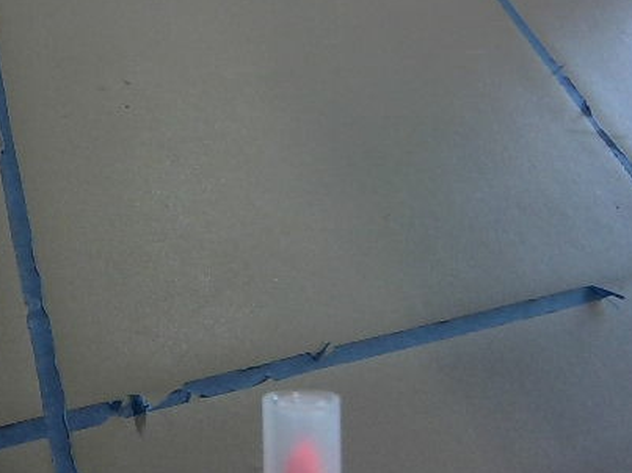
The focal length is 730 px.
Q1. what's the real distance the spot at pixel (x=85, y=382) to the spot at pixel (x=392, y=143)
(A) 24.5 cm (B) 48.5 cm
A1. (A) 24.5 cm

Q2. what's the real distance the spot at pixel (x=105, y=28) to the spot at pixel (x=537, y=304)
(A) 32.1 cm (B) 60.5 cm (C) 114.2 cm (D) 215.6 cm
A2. (A) 32.1 cm

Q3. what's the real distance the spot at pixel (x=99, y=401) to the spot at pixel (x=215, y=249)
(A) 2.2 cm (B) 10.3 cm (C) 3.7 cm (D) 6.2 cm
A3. (B) 10.3 cm

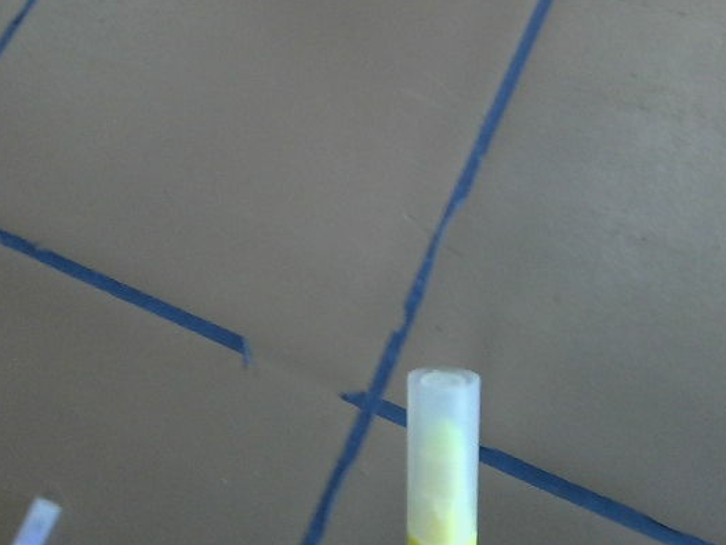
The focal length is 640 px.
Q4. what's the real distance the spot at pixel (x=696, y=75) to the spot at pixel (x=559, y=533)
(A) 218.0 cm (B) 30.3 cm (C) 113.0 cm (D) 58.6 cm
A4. (B) 30.3 cm

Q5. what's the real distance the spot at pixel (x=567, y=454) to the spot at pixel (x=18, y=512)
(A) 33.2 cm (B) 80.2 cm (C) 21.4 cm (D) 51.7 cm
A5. (A) 33.2 cm

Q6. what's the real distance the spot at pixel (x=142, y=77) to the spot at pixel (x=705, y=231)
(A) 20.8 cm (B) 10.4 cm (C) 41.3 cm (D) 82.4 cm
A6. (C) 41.3 cm

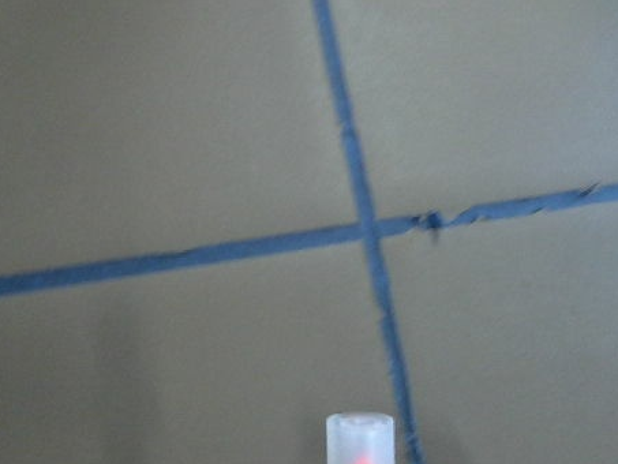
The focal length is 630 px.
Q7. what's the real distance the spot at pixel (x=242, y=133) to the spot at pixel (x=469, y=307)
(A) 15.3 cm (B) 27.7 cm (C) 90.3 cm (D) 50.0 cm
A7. (A) 15.3 cm

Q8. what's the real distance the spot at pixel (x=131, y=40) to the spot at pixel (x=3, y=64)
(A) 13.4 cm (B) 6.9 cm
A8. (B) 6.9 cm

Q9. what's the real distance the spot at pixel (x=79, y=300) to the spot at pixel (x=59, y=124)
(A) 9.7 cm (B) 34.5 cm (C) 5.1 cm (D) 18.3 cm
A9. (A) 9.7 cm

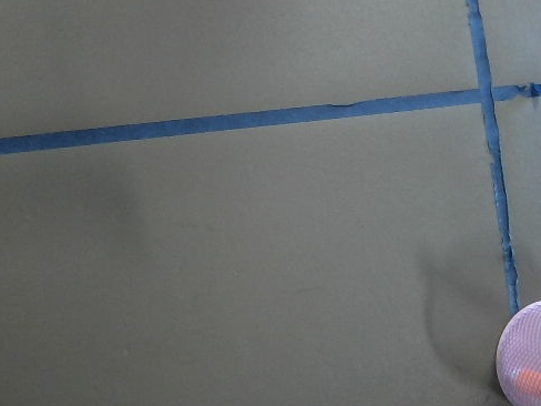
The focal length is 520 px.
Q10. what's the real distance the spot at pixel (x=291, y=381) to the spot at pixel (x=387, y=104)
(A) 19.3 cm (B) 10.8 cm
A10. (A) 19.3 cm

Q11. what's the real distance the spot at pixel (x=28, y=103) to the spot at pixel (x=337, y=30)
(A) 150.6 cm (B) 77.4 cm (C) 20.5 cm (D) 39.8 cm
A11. (C) 20.5 cm

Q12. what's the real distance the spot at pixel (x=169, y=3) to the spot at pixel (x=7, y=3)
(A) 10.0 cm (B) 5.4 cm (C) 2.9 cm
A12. (A) 10.0 cm

